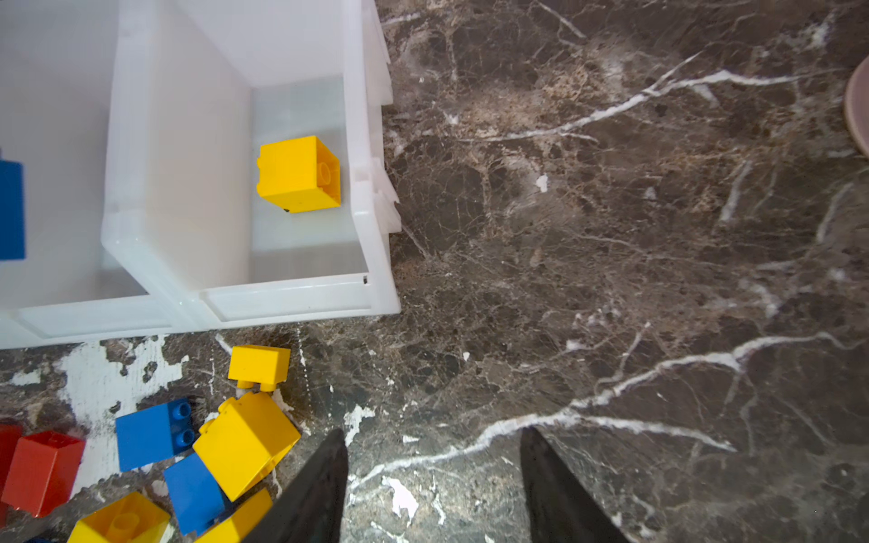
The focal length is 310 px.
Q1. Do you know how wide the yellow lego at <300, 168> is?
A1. 49 mm

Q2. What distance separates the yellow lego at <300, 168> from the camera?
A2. 185 mm

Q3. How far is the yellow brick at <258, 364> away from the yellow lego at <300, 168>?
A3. 118 mm

